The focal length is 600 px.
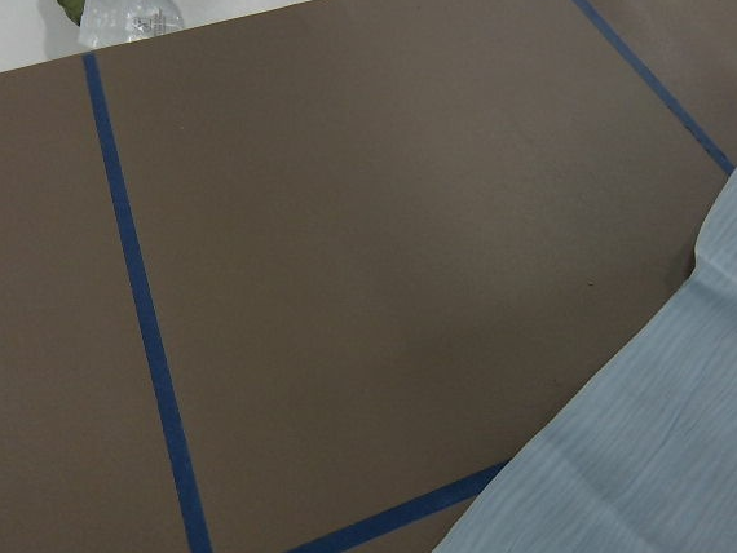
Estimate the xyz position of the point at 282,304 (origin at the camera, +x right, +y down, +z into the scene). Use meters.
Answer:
(-0.051, 0.017, 0.360)

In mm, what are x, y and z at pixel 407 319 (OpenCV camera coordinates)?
(23, 26, 357)

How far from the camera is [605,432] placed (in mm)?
325

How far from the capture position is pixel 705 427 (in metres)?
0.328

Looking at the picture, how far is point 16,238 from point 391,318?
240mm

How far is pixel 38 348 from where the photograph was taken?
0.342m

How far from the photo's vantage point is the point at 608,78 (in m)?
0.463

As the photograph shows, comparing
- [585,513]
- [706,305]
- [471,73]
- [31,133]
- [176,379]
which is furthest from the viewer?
[471,73]

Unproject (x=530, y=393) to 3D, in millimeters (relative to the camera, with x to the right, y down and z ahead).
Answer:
(91, 65, 336)

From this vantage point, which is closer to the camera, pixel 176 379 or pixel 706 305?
pixel 176 379

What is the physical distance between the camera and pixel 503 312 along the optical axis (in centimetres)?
36.1

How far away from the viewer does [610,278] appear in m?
0.375

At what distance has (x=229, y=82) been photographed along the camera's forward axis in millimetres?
450

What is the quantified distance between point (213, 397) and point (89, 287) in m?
0.107

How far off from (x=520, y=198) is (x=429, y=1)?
0.211 m

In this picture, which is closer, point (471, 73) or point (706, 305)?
point (706, 305)

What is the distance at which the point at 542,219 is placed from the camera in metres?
0.395

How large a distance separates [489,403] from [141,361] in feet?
0.642

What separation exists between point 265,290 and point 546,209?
0.191 m

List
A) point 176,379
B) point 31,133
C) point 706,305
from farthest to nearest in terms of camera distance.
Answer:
point 31,133 > point 706,305 > point 176,379

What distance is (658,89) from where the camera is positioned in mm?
457

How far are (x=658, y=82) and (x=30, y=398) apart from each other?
48.2 cm

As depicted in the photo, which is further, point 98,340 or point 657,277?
point 657,277
